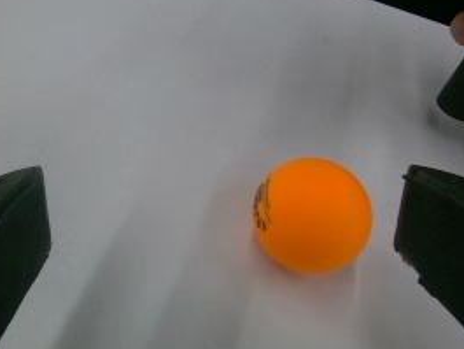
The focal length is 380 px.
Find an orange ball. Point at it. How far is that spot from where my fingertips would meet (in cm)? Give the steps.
Where the fingertips would meet: pixel (214, 183), depth ≈ 11.4 cm
Orange ball: pixel (312, 209), depth ≈ 11.9 cm
Ahead = object depth - fingertip depth = 11.9 - 11.4 = 0.5 cm
Right of the fingertips ≈ 3.1 cm
Down from the fingertips ≈ 0.9 cm
Distance = √(ahead² + right² + down²) = √(0.5² + 3.1² + 0.9²) = 3.3 cm
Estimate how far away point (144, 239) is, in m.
0.143
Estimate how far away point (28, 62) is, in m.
0.199
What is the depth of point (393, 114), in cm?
21.4
